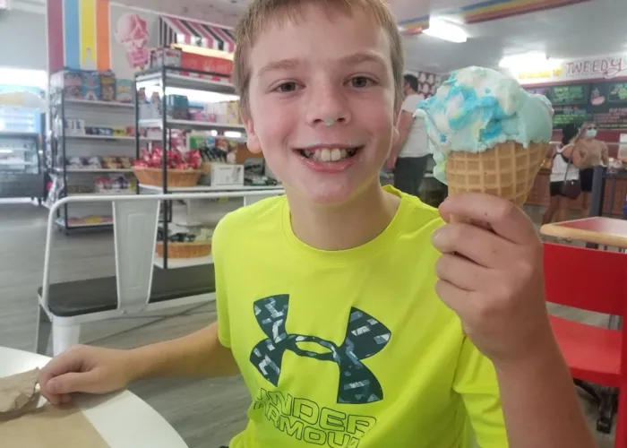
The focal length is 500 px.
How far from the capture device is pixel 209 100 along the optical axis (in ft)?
25.0

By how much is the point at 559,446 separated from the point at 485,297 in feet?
0.81

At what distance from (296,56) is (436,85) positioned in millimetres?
13714

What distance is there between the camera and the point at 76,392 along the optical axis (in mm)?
979

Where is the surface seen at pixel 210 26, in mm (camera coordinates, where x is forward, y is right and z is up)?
(9555, -1973, 3799)

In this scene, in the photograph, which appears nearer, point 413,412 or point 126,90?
point 413,412

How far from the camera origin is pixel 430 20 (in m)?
8.85

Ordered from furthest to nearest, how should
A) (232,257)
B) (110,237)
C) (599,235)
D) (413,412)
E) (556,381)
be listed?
(110,237) → (599,235) → (232,257) → (413,412) → (556,381)

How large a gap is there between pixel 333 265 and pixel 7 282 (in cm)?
489

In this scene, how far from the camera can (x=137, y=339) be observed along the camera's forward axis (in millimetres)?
3570

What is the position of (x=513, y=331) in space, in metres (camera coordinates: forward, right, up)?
(0.66, 0.27, -0.14)

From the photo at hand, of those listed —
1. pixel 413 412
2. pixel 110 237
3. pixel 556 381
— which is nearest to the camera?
pixel 556 381

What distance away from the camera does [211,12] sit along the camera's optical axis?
923 cm

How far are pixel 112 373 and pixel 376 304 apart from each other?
0.56 m

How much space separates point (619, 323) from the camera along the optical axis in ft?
9.84

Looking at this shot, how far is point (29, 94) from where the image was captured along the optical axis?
35.0 ft

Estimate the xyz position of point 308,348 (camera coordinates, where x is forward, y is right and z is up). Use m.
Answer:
(1.04, -0.01, -0.26)

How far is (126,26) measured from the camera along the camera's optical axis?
29.1 ft

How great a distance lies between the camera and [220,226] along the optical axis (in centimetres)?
133

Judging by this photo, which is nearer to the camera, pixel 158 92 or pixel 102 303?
pixel 102 303

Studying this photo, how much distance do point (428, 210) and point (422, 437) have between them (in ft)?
1.56

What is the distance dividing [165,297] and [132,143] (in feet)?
21.7
